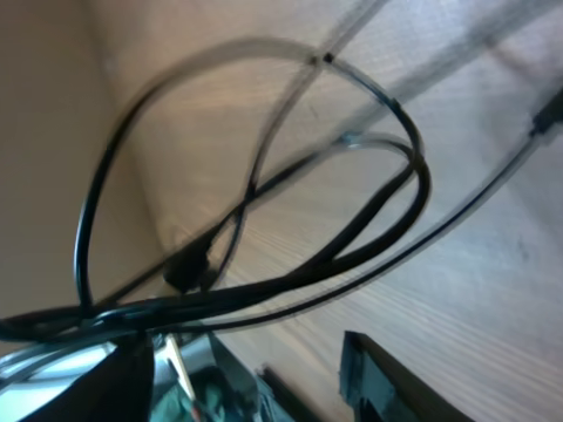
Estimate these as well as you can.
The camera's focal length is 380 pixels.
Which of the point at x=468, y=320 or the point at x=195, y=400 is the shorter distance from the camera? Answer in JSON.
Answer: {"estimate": "point at x=468, y=320"}
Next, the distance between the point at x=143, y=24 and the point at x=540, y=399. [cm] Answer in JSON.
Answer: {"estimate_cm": 49.9}
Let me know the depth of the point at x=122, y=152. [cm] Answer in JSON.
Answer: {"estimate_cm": 72.4}
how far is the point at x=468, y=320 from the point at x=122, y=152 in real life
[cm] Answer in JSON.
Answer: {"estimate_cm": 67.9}
